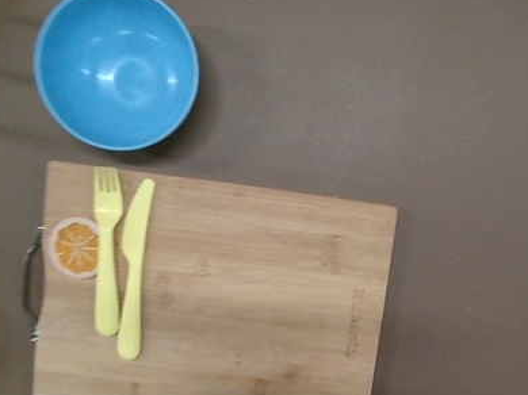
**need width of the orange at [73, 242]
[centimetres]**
roughly 5 centimetres

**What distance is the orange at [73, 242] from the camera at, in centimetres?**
I'd estimate 49 centimetres.

